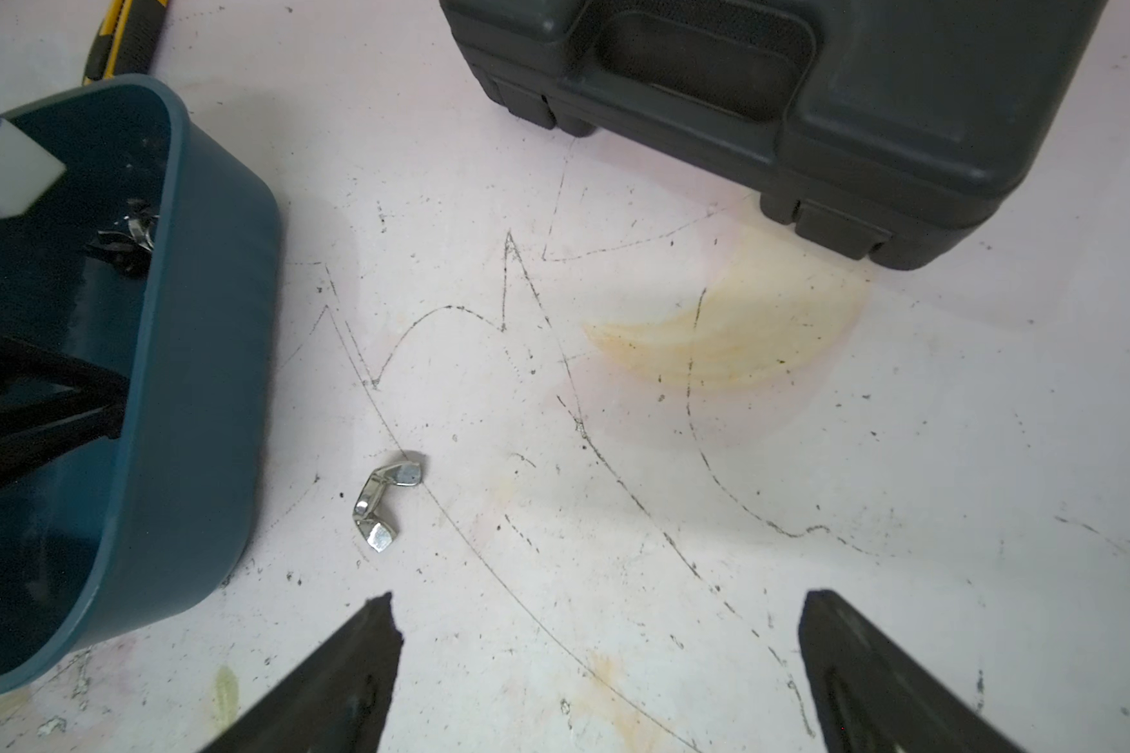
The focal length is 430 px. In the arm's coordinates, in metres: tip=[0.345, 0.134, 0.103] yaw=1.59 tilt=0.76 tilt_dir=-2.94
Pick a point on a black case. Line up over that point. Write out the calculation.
Black case: at (876, 106)
Going straight down, the gripper lands at: (636, 566)
Error right in the image: about 0.083 m
Error up in the image: about 0.131 m
Image right, in the arm's axes = (cos(yaw), sin(yaw)) = (cos(1.59), sin(1.59)) = (-0.019, 1.000)
Image up, in the arm's axes = (-sin(yaw), cos(yaw)) = (-1.000, -0.019)
Move = error right * image right + error up * image up = 0.083 * (-0.019, 1.000) + 0.131 * (-1.000, -0.019) = (-0.133, 0.081) m
New position = tip + move = (0.345, 0.134) + (-0.133, 0.081) = (0.212, 0.215) m
Length of the move = sqrt((-0.133)^2 + 0.081^2) = 0.156 m
Lined up before moving (within 0.02 m)? 0.156 >= 0.02, so no
